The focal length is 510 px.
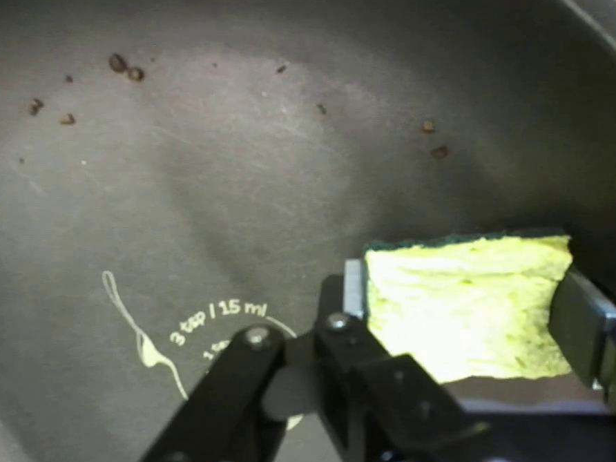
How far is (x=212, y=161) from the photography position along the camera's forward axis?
174mm

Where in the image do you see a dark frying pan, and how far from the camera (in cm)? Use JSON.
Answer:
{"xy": [250, 172], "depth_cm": 17.2}

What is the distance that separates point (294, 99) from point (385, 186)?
1.57 inches

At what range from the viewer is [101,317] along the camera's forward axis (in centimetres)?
20.6

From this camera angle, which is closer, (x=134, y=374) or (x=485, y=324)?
(x=485, y=324)

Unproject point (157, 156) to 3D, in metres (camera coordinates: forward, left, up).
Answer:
(0.177, 0.050, 0.025)

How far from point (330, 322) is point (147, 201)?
92mm

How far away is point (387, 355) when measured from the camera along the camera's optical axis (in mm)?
107

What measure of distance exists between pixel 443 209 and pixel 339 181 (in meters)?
0.035

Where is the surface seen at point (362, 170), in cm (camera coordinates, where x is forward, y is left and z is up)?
(16.4, -1.8, 2.0)

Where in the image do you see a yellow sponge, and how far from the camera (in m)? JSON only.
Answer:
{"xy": [457, 289], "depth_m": 0.151}

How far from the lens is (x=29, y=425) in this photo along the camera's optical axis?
0.749ft

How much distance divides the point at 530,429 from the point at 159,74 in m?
0.146

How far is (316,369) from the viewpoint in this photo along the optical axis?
115 millimetres

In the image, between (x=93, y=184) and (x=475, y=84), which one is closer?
(x=475, y=84)

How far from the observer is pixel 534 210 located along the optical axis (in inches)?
6.19

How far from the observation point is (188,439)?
0.089m

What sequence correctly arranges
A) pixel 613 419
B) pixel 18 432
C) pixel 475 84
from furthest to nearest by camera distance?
1. pixel 18 432
2. pixel 475 84
3. pixel 613 419

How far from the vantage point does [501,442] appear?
0.075m
